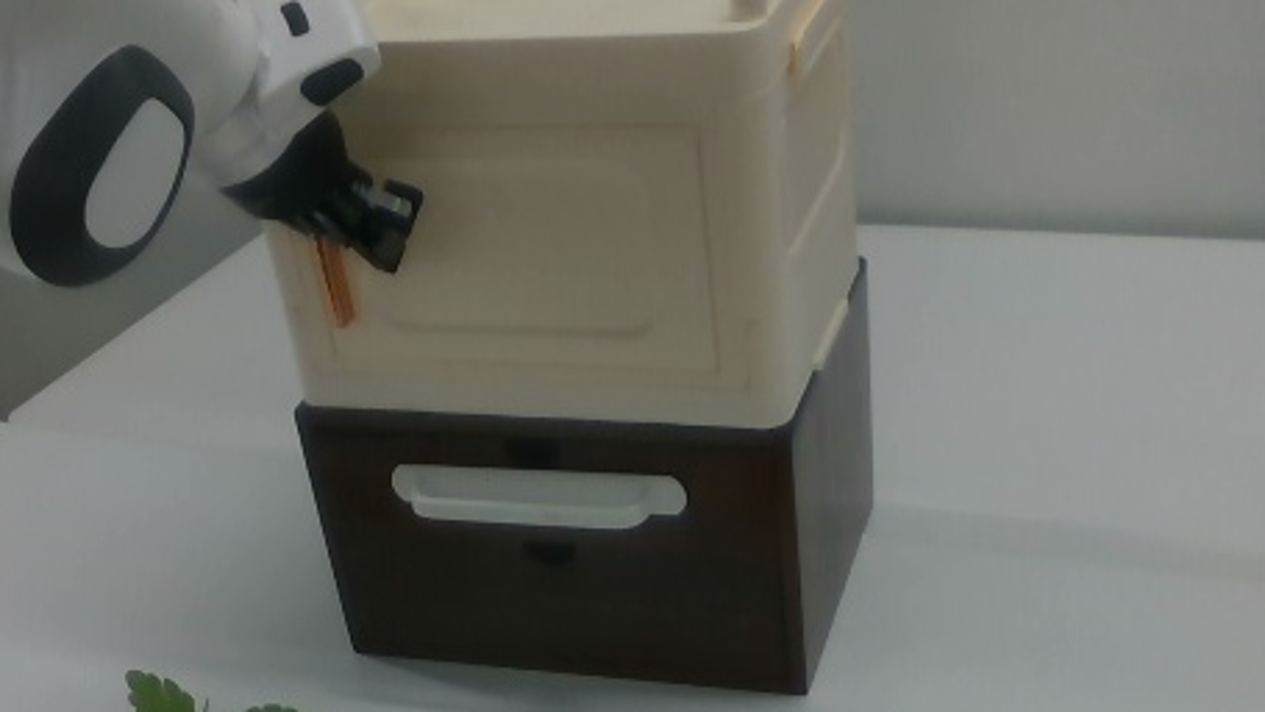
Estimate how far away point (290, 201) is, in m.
0.917
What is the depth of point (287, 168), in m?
0.894
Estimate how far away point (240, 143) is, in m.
0.852
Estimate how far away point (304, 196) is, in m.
0.918
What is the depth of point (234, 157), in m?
0.860
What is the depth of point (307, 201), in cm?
92.3
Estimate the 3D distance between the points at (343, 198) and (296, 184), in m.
0.040
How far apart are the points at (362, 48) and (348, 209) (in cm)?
12.5
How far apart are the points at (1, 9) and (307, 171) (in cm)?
20.5
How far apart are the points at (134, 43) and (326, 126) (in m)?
0.163
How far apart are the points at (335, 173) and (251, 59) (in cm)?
10.4
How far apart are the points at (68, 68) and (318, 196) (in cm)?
20.0
